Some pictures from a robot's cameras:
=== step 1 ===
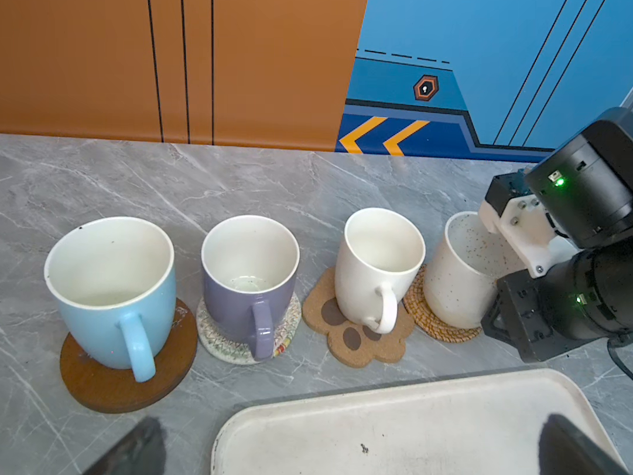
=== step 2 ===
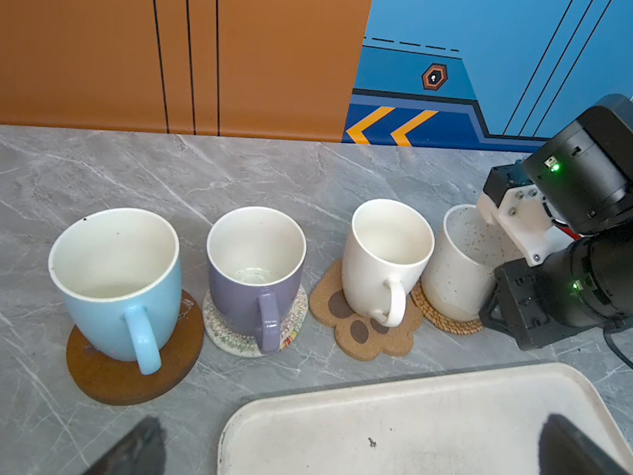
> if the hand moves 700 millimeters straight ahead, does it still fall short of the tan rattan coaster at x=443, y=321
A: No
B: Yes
A: No
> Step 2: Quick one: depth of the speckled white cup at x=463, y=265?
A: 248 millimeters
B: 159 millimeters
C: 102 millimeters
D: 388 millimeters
D: 388 millimeters
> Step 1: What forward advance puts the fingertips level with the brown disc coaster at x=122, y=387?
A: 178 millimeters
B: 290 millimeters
A: 178 millimeters
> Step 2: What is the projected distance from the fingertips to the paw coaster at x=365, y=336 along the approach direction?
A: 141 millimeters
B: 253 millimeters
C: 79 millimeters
B: 253 millimeters
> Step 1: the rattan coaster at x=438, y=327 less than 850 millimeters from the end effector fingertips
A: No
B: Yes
B: Yes
